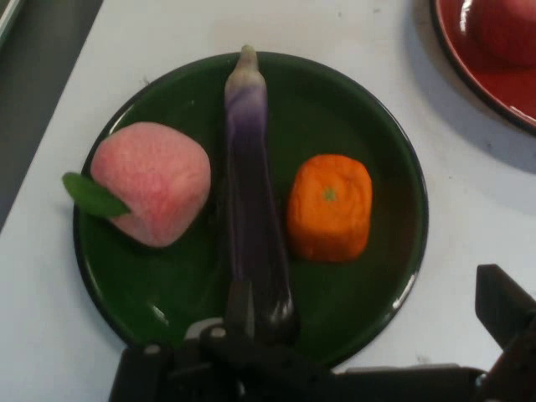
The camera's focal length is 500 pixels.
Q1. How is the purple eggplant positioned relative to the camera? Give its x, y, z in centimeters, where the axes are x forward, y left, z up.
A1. (32.0, 1.1, -0.5)

